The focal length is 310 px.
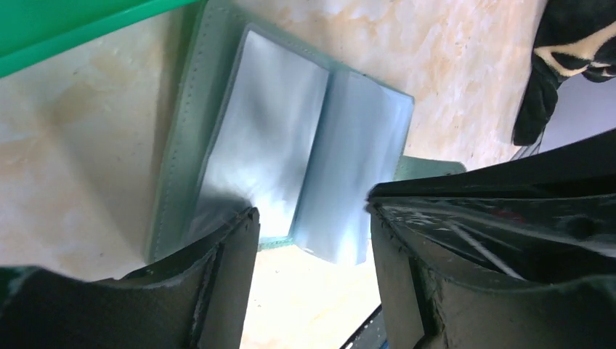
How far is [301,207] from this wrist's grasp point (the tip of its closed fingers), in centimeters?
2.6

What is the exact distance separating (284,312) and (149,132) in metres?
0.14

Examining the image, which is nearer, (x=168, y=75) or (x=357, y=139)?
(x=168, y=75)

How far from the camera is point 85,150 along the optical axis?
99 millimetres

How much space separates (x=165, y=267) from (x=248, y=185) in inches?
2.78

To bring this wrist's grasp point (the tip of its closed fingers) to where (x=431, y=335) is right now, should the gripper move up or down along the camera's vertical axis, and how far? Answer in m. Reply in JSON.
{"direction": "down", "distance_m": 0.018}

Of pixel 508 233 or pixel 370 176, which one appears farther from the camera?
pixel 370 176

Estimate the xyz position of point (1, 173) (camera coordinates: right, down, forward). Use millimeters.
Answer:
(-87, 0, 87)

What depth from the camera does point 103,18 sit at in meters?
0.07

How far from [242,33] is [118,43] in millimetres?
41

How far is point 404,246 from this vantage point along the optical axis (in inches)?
3.79

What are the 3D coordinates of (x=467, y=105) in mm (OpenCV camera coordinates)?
(153, -68, 310)

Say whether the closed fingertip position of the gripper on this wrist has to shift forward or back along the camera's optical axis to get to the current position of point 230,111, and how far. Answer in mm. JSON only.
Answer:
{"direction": "back", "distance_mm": 26}

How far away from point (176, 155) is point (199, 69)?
0.03m

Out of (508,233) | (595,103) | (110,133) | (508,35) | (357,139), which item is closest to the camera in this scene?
(110,133)

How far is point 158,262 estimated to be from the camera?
8.3 centimetres

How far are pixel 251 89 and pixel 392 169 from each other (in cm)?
10.6

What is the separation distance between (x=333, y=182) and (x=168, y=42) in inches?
4.02

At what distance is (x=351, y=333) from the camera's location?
283 millimetres

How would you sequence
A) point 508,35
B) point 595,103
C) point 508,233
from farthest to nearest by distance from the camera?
1. point 595,103
2. point 508,35
3. point 508,233

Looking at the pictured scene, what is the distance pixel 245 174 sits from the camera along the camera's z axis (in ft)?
0.46

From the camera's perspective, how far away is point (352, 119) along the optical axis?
0.17m

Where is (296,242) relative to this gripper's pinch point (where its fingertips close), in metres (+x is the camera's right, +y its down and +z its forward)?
(-0.010, 0.020, 0.031)

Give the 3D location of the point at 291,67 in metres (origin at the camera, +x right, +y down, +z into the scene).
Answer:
(-0.009, -0.046, 0.136)

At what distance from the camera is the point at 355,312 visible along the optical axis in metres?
0.27

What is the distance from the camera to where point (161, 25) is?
104 mm

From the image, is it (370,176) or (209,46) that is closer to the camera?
(209,46)
